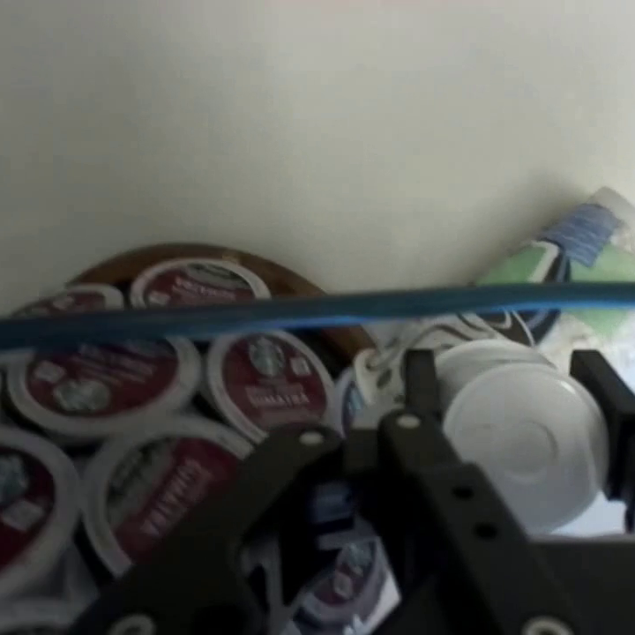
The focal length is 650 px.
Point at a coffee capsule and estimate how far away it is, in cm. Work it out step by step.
Location: (527, 441)
Edges: (454, 346), (594, 500)
Size in pixels = sqrt((594 - 454)**2 + (500 - 346)**2) = 208 px
True size ~ 4.8 cm
Depth = focal length * true size / size in pixels = 650 * 4.8 / 208 = 15.0 cm
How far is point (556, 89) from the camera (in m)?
0.246
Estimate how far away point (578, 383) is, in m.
0.148
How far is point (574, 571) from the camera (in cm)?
8.9
